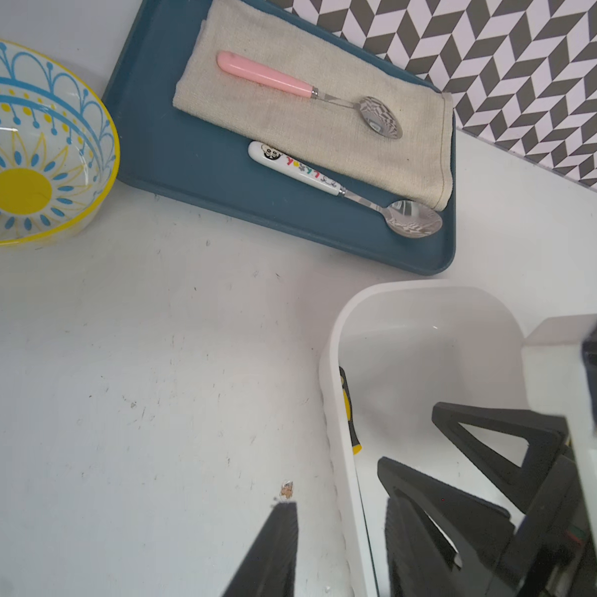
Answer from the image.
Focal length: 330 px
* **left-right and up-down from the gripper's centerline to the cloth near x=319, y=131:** right 0 cm, up 9 cm
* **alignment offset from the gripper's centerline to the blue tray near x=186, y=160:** left 11 cm, up 7 cm
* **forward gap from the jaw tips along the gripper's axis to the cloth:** 30 cm
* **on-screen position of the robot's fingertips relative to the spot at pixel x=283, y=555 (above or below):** above
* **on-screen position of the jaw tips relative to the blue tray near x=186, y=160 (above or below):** below
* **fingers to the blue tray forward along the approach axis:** 25 cm
